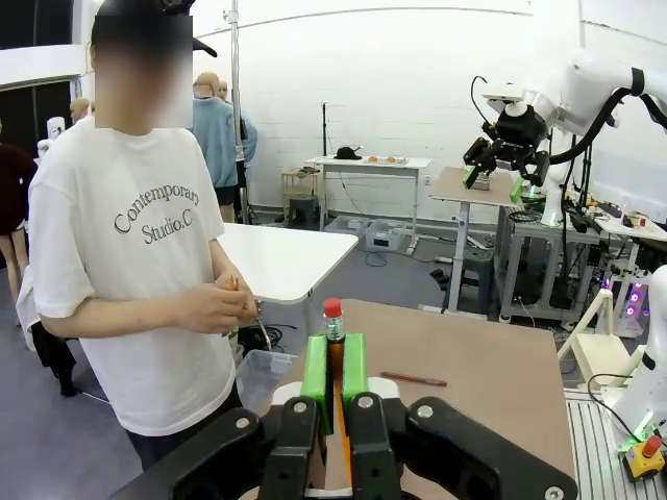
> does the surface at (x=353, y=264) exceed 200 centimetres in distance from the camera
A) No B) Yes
B) Yes
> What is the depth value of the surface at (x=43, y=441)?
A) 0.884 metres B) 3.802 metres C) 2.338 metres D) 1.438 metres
D) 1.438 metres
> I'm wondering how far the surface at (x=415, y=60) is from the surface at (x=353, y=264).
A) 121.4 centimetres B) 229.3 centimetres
B) 229.3 centimetres
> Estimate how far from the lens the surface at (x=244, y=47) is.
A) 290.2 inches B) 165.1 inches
B) 165.1 inches
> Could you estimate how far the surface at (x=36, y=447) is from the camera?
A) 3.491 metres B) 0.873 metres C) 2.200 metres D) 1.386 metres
D) 1.386 metres
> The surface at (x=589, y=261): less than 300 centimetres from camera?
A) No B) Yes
B) Yes
